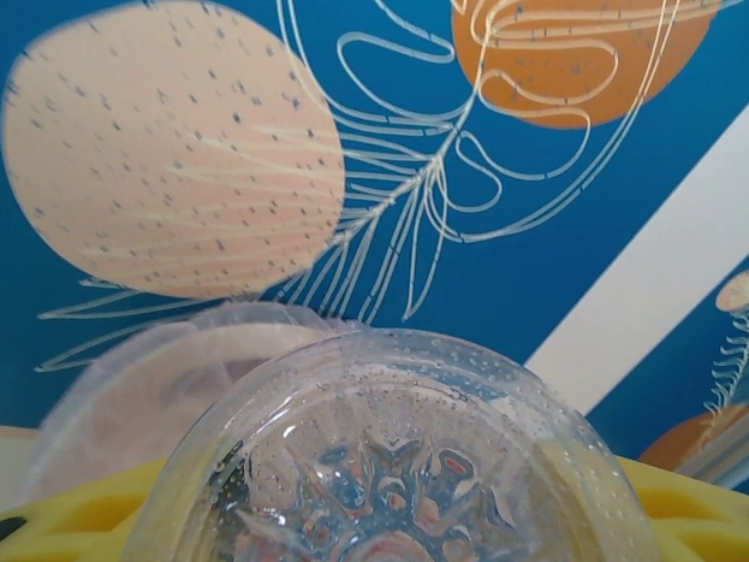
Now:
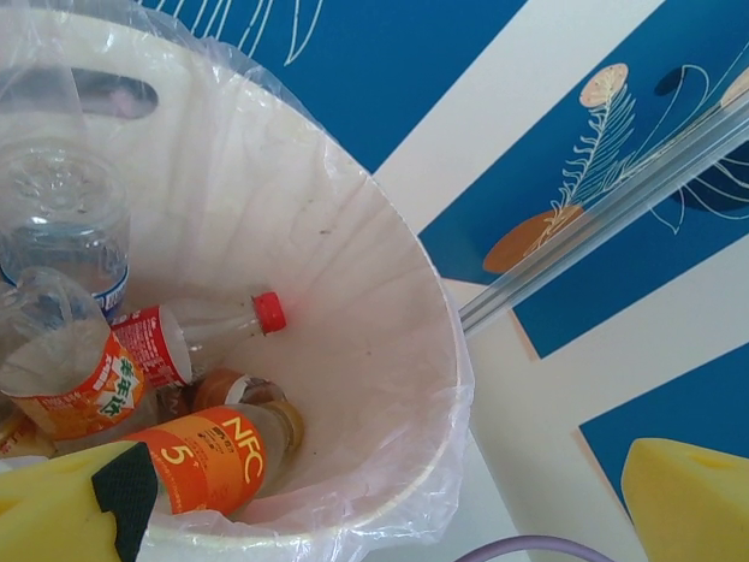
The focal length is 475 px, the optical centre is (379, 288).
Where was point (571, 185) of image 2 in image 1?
[727, 386]
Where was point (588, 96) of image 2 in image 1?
[726, 301]
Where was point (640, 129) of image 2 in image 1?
out of view
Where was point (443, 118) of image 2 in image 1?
[563, 342]
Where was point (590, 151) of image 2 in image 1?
[743, 350]
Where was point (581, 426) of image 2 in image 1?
out of view
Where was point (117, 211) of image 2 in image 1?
hidden
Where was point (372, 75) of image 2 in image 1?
[485, 316]
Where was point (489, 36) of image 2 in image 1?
[602, 268]
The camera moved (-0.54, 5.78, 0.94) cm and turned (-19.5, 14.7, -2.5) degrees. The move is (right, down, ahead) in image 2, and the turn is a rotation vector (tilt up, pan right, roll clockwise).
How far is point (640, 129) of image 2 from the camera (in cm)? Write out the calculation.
Same point in image 1: out of view, so can't triangulate
Depth ~ 54.8 cm
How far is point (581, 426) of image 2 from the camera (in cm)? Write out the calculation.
Same point in image 1: out of view, so can't triangulate
Depth ~ 69.0 cm
